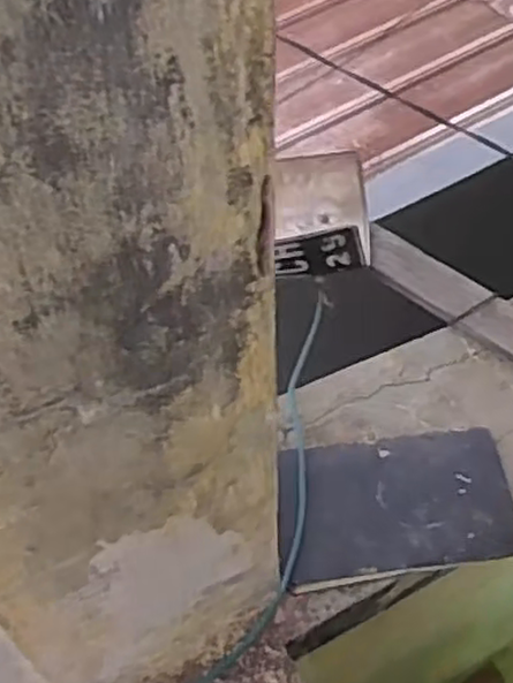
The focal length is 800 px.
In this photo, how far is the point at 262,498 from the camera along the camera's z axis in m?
0.549

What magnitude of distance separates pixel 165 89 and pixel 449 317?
629 mm

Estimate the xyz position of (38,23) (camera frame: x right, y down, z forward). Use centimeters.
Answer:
(-6.2, -9.2, 24.9)

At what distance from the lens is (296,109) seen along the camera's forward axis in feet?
8.262

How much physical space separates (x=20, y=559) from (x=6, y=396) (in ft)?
0.446

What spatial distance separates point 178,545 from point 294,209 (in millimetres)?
505

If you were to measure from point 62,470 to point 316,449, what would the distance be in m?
0.376

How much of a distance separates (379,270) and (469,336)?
0.432 ft

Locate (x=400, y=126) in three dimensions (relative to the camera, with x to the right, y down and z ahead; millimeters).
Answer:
(423, -620, 2329)

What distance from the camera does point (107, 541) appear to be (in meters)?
0.485

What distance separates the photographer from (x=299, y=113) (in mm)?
2529

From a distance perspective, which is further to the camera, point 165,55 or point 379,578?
point 379,578

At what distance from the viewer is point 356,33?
2.641 meters

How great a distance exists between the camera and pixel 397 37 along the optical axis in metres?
2.611

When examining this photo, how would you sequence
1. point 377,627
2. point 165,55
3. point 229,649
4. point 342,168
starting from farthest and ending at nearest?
1. point 377,627
2. point 342,168
3. point 229,649
4. point 165,55

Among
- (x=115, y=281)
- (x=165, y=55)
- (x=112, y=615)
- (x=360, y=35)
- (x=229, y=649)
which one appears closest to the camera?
(x=165, y=55)

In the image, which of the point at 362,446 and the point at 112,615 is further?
the point at 362,446

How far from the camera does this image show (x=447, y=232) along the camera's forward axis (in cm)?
215.3

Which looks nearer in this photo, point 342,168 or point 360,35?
point 342,168

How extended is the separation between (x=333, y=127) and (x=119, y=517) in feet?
6.856

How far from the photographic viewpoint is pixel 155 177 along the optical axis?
1.017 feet

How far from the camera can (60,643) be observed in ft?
1.780

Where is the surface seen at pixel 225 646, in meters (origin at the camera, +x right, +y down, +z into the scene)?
(-0.025, 0.256, 0.667)
